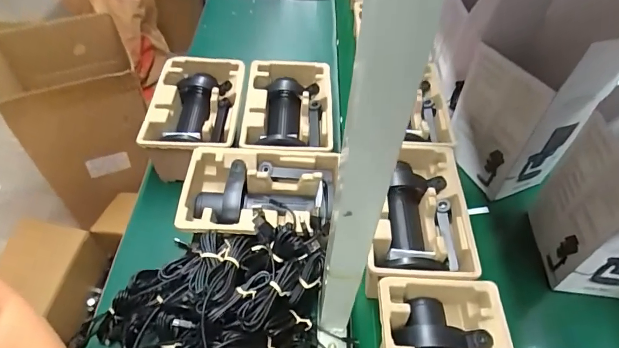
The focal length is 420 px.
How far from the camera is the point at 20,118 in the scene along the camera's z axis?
127.5 cm

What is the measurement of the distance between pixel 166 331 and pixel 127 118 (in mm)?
917

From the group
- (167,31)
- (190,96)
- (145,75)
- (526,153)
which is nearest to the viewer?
(526,153)

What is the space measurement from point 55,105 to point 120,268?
767 mm

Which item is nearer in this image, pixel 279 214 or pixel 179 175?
pixel 279 214

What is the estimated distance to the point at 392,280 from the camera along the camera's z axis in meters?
0.522

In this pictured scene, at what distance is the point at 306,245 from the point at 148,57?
1582 millimetres

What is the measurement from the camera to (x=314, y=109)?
0.720 meters

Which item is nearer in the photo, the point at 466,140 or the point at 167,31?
the point at 466,140

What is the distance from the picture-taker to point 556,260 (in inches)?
24.64

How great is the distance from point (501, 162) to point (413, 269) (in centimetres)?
28.1

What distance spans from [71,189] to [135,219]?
2.512ft

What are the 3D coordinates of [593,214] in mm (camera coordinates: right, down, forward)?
(379, 54, 559)

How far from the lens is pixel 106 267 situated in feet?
4.239

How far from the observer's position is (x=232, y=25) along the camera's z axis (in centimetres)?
130.0

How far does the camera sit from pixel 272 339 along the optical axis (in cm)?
46.9

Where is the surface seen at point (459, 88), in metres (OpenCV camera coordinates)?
(0.275, -0.157, 0.771)

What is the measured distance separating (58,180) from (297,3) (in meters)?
0.932

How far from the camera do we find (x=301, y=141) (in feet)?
2.147

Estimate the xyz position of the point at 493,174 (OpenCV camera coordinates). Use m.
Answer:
(0.312, 0.001, 0.714)

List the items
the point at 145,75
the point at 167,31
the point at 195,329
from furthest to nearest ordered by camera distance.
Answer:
the point at 167,31 > the point at 145,75 > the point at 195,329

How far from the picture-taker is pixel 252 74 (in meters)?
0.767

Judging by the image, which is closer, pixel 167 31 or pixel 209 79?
pixel 209 79
